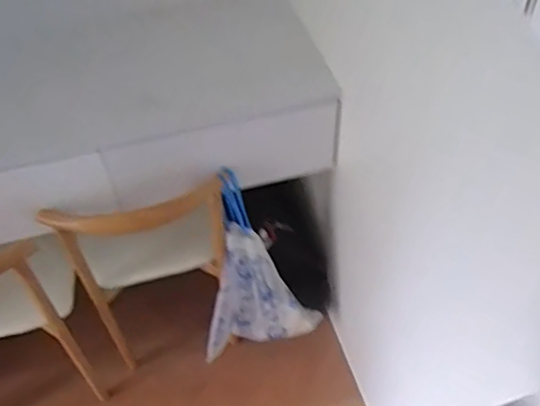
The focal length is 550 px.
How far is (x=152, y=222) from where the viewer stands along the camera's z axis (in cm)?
108.0

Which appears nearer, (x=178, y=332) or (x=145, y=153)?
(x=145, y=153)

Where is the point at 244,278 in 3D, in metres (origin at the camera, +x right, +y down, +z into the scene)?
(-0.061, 0.180, 1.313)

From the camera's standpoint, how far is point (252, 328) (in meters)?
1.48

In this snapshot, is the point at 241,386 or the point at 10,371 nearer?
the point at 10,371

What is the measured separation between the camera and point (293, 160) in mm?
1248

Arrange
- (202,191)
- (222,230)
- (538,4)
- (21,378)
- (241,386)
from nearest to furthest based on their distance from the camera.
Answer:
(538,4)
(202,191)
(222,230)
(21,378)
(241,386)

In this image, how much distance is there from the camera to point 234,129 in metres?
1.20

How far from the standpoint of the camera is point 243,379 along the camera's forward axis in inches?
60.63

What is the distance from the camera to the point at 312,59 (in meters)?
1.19

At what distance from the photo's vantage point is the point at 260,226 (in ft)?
4.85

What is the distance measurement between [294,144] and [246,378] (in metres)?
0.70

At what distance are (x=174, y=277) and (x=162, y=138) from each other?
35.9cm

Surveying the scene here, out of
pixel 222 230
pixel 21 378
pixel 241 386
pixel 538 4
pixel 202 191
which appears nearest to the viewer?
pixel 538 4

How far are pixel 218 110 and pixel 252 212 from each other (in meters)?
0.35

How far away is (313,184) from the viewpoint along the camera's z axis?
4.882ft

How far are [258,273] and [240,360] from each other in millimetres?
352

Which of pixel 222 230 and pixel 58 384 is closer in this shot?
pixel 222 230

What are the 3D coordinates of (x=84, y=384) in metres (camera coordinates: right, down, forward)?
(-0.500, 0.490, 1.487)

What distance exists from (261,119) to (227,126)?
0.08 m

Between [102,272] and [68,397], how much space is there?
478 mm

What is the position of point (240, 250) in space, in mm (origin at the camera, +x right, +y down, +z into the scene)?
(-68, 109, 1274)

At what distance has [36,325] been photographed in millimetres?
1190
